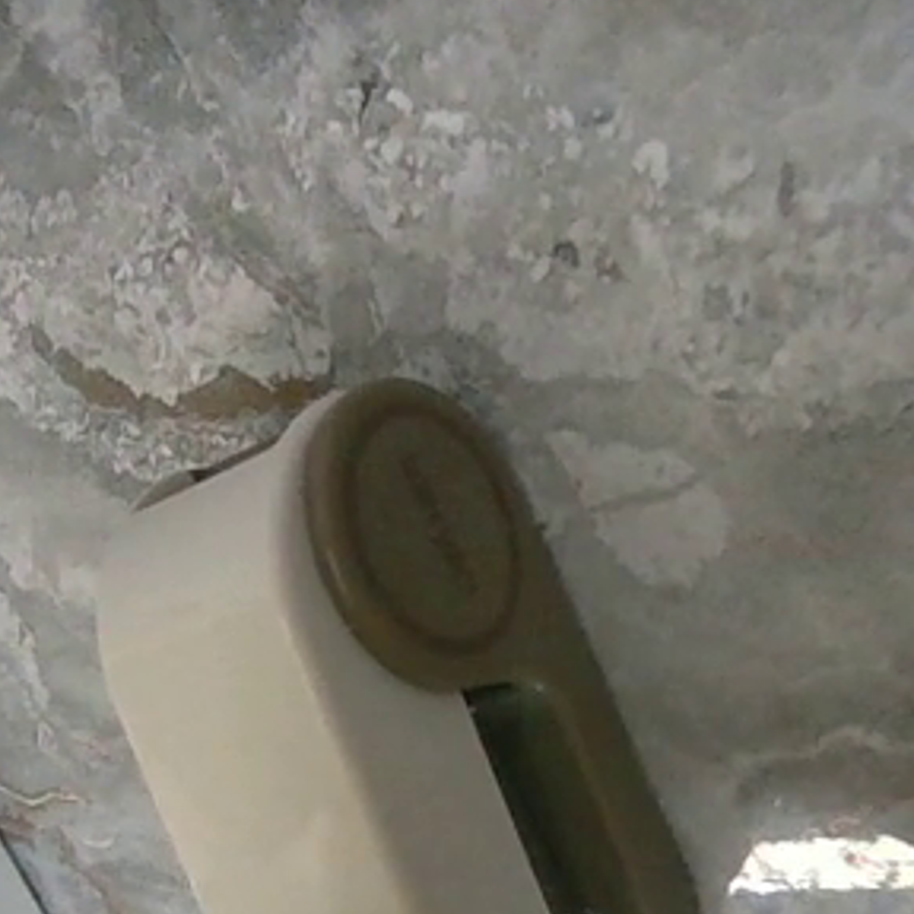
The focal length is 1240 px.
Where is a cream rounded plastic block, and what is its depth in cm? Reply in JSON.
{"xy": [296, 747], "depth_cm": 8.9}
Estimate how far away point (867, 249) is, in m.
0.089
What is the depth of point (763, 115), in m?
0.089
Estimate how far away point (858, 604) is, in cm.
9.8
